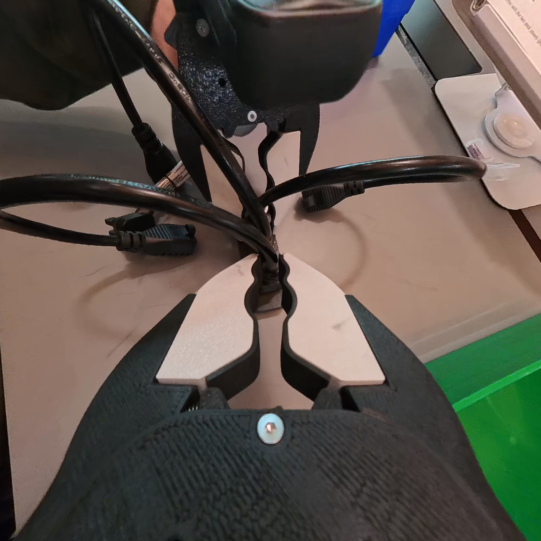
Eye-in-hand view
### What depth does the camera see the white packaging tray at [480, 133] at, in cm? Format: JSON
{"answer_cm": 32.7}

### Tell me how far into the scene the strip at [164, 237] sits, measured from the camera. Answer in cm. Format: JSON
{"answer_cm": 20.0}

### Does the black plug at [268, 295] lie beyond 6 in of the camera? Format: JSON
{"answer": true}

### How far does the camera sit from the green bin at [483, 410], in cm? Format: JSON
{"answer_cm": 23.0}

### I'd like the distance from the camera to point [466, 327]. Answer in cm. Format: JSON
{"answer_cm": 25.3}

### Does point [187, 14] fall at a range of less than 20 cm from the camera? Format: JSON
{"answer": true}

